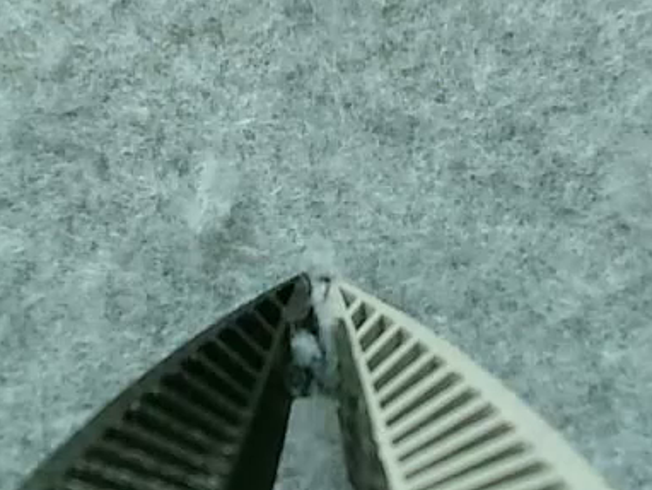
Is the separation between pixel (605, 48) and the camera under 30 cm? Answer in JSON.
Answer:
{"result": true}
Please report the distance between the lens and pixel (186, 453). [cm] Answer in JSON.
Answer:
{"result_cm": 9.3}
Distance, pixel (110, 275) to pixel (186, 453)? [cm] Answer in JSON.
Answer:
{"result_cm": 5.4}
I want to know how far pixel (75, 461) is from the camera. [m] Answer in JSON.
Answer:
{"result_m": 0.091}
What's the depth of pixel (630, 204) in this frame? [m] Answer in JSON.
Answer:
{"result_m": 0.132}
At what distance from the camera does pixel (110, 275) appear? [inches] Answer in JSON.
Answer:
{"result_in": 5.5}
